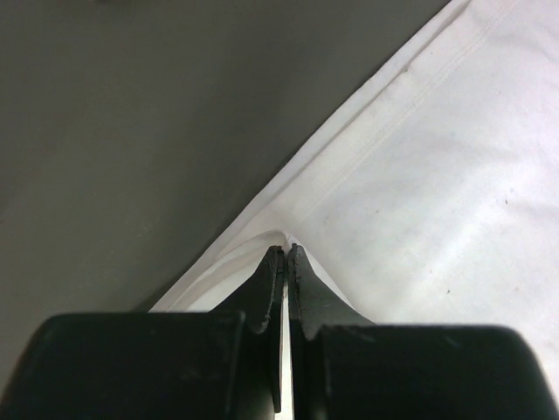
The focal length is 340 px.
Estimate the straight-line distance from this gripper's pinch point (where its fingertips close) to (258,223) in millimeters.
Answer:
37

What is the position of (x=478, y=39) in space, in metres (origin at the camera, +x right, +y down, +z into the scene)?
(0.107, -0.093, 0.185)

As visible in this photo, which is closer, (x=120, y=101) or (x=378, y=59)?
(x=120, y=101)

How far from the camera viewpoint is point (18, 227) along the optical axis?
0.16 meters

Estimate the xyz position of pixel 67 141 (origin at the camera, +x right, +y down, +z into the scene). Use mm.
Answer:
(-99, -32, 154)

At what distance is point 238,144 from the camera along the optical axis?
0.17 meters

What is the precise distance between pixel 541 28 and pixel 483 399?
9.40 inches

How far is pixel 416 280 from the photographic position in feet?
0.68

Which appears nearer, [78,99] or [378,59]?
[78,99]

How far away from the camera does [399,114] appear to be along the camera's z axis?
7.25 inches

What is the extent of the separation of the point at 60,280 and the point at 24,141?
6.7 centimetres

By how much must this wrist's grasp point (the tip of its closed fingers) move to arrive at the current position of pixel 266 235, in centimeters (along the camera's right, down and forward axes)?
(-1.0, -0.6, 3.4)

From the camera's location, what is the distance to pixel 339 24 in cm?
16.9

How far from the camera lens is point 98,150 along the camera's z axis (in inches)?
6.22

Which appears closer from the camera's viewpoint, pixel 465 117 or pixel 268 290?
pixel 268 290

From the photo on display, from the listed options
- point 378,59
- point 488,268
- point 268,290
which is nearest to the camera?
point 268,290

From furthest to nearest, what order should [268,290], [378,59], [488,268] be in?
[488,268], [378,59], [268,290]

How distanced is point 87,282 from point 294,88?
141 mm

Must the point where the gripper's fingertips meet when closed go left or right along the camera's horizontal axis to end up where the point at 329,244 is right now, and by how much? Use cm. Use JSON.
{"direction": "right", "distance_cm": 2.5}

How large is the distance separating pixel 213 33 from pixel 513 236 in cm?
21.4

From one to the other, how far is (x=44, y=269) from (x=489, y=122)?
0.25 metres

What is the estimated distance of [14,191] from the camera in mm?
154

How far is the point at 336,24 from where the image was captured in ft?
0.55

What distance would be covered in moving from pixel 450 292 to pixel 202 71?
0.19m

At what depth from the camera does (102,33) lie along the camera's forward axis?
0.489 feet

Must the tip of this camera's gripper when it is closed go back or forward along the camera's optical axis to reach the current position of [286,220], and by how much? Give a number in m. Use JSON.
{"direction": "forward", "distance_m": 0.034}

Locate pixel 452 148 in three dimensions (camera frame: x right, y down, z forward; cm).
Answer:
(9.7, -3.6, 19.5)
